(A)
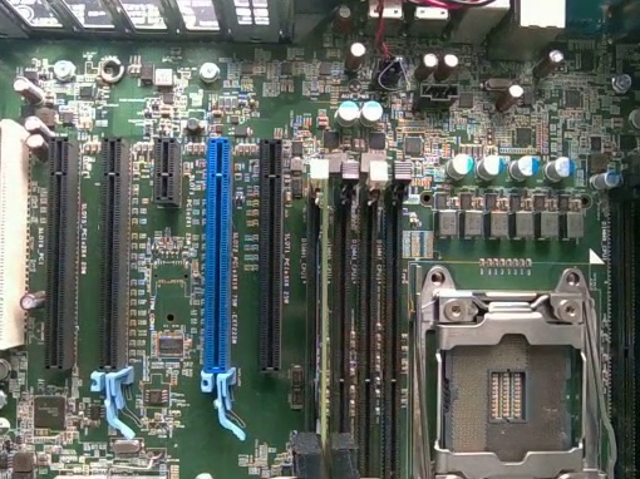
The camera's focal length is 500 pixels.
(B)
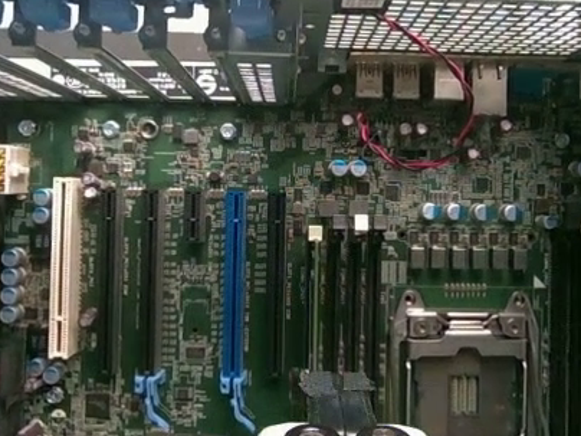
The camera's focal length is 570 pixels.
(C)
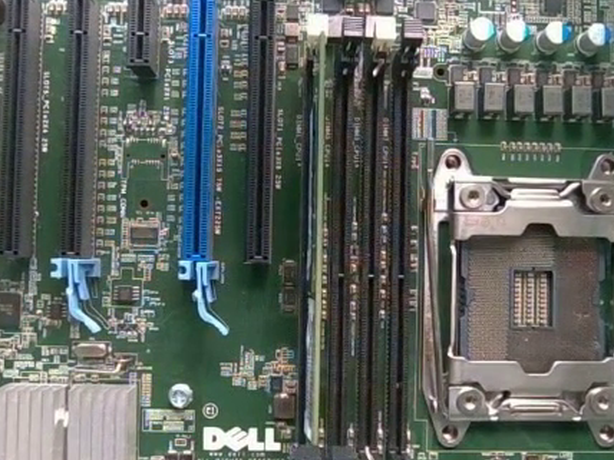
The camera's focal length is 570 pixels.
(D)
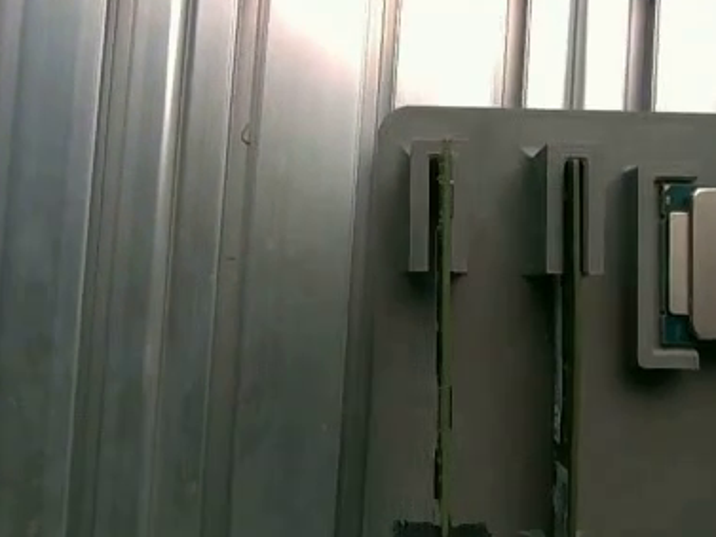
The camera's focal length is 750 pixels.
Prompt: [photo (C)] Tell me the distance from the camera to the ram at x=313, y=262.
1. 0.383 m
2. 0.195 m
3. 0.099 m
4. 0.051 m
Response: 2

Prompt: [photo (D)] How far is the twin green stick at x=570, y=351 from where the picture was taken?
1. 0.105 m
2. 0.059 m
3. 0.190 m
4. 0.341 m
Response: 3

